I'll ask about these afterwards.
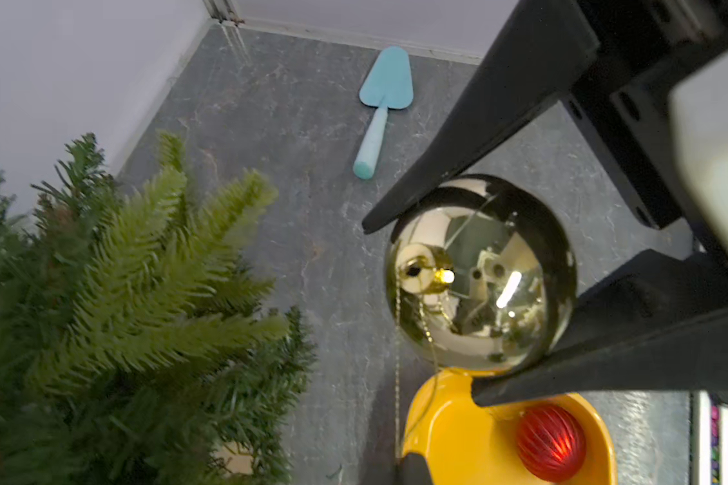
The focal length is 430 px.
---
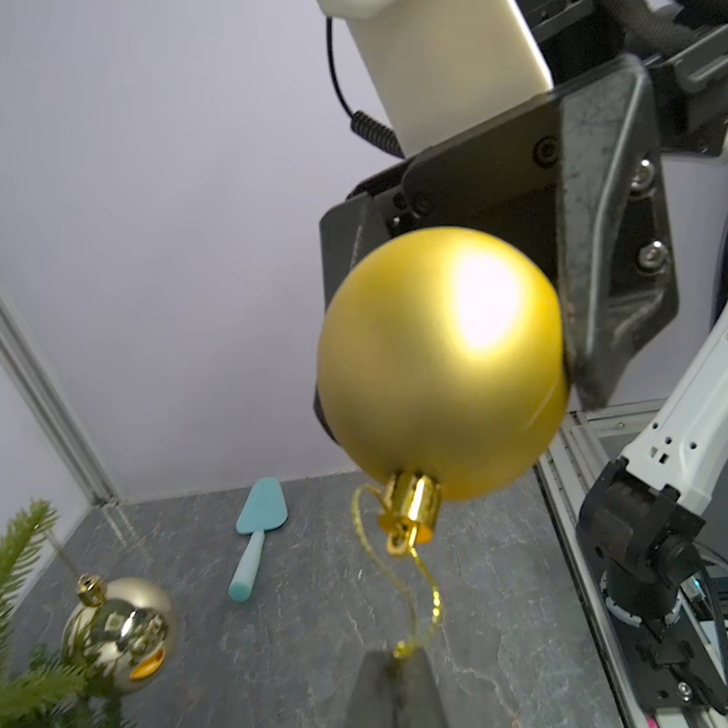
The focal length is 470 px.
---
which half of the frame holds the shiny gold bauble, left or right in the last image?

left

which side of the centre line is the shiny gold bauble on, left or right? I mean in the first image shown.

right

